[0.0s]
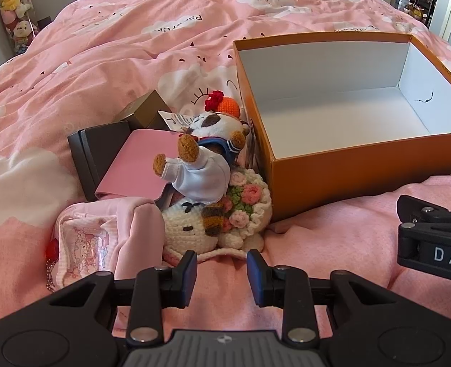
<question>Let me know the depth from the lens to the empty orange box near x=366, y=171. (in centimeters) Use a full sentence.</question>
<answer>The distance between the lens and the empty orange box near x=366, y=171 is 22.8 centimeters.</answer>
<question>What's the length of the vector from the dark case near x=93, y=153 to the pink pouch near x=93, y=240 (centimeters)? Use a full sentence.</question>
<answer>The straight-line distance between the dark case near x=93, y=153 and the pink pouch near x=93, y=240 is 10.6 centimeters.</answer>
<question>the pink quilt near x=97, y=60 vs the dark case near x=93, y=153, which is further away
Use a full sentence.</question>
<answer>Checking the pink quilt near x=97, y=60 against the dark case near x=93, y=153, the farther from the camera turns out to be the pink quilt.</answer>
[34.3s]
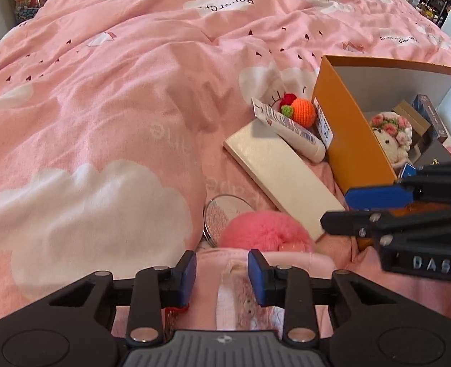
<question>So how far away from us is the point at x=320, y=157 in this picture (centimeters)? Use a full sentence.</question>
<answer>The camera sees the point at x=320, y=157 at a depth of 33.5 centimeters.</answer>
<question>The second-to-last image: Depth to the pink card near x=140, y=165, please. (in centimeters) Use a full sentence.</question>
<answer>The image puts the pink card near x=140, y=165 at a depth of 27.0 centimeters.</answer>
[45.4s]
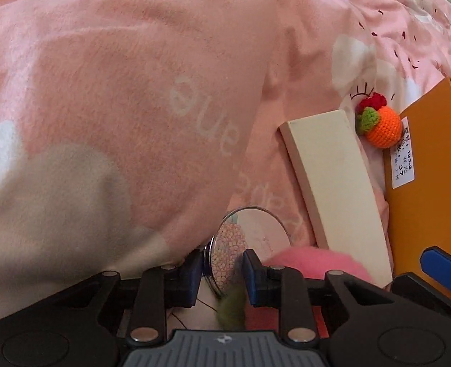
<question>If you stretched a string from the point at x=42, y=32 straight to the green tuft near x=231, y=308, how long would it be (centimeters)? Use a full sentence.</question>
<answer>The distance separating the point at x=42, y=32 and the green tuft near x=231, y=308 is roughly 15.9 centimeters.</answer>
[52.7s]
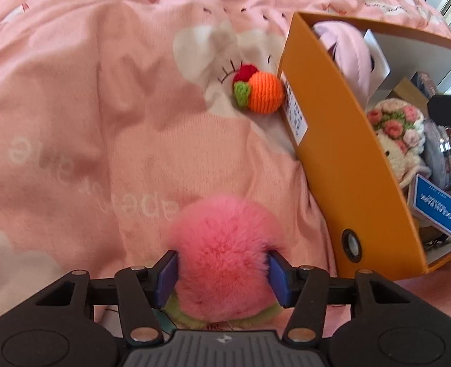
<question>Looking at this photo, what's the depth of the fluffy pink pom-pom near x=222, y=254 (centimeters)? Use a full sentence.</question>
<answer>The fluffy pink pom-pom near x=222, y=254 sits 13.5 centimeters from the camera.</answer>
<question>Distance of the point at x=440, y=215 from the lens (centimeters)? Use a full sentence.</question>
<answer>Seen from the camera, the point at x=440, y=215 lies at a depth of 16.7 centimeters.</answer>
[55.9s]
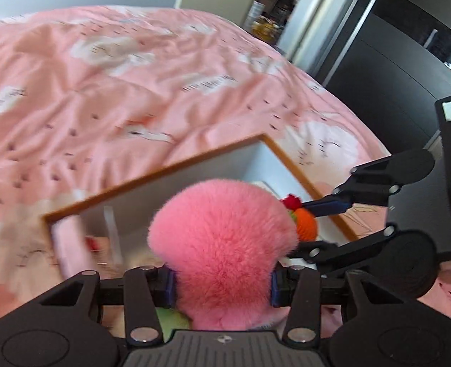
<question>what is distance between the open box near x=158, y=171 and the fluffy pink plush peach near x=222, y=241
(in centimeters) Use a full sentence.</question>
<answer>The vector from the open box near x=158, y=171 to the fluffy pink plush peach near x=222, y=241 has a length of 17.6 centimeters.</answer>
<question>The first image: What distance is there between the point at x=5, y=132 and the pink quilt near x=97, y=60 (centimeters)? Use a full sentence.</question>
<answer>Between the point at x=5, y=132 and the pink quilt near x=97, y=60, the distance is 22.9 centimeters.</answer>
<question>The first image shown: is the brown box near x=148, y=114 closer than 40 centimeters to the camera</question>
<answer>yes</answer>
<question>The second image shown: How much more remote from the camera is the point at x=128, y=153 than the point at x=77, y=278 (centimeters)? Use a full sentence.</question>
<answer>Behind the point at x=77, y=278, at a greater camera distance, sits the point at x=128, y=153, by 6.7 centimeters.</answer>
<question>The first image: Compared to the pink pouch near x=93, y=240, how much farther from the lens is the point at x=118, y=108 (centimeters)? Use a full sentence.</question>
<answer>Taking the pink pouch near x=93, y=240 as the reference, the point at x=118, y=108 is farther away by 16.6 centimeters.</answer>
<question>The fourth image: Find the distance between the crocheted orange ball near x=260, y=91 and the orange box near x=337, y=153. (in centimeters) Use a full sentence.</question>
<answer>The real-world distance between the crocheted orange ball near x=260, y=91 and the orange box near x=337, y=153 is approximately 9.9 centimeters.</answer>
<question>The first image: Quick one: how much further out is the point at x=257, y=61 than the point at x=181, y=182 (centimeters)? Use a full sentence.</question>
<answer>Seen from the camera, the point at x=257, y=61 lies further off than the point at x=181, y=182 by about 13.6 centimeters.</answer>
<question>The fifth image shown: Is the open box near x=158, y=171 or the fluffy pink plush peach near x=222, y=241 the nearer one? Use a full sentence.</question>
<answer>Out of the open box near x=158, y=171 and the fluffy pink plush peach near x=222, y=241, closest to the camera is the fluffy pink plush peach.</answer>
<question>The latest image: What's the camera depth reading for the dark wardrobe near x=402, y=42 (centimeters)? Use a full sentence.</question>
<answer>Relative to the camera, the dark wardrobe near x=402, y=42 sits at a depth of 135.1 centimeters.</answer>
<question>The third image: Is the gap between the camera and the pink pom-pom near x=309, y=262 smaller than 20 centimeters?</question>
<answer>yes</answer>
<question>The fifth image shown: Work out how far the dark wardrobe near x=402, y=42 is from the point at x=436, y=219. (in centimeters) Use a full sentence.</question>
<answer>The estimated distance from the point at x=436, y=219 to the dark wardrobe near x=402, y=42 is 190.4 centimeters.</answer>
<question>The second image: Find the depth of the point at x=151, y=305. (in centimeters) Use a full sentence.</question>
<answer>The distance from the camera to the point at x=151, y=305 is 7.1 centimeters.</answer>
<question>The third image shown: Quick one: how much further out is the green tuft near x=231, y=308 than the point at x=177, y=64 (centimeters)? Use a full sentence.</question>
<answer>Along the viewing axis, the green tuft near x=231, y=308 lies beyond the point at x=177, y=64 by 3.7 centimeters.</answer>
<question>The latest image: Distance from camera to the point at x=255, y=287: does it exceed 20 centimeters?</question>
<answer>no</answer>
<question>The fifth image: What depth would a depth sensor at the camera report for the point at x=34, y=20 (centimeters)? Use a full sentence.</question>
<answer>The distance from the camera to the point at x=34, y=20 is 66.6 centimeters.</answer>
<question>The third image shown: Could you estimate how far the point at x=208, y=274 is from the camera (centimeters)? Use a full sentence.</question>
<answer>From where the picture was taken, the point at x=208, y=274 is about 14.0 centimeters away.</answer>
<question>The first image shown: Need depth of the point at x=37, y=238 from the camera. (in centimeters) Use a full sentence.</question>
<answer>The camera is separated from the point at x=37, y=238 by 18.9 centimeters.</answer>
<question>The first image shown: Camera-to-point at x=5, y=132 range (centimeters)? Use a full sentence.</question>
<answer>The point at x=5, y=132 has a depth from the camera of 24.6 centimeters.</answer>
